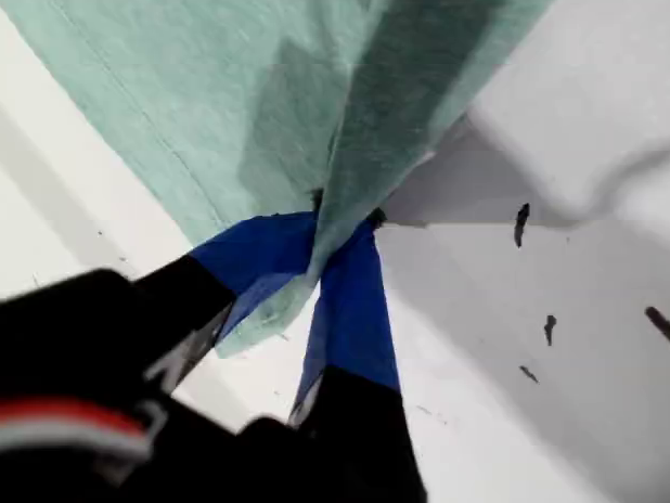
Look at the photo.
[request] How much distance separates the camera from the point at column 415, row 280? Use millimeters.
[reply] 166
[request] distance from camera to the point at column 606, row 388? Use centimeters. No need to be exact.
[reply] 15
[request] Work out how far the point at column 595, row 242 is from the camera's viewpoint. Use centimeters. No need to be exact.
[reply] 13
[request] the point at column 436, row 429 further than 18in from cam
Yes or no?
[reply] no
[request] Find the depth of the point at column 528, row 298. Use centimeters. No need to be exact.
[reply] 15
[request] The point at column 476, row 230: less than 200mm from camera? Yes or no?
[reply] yes
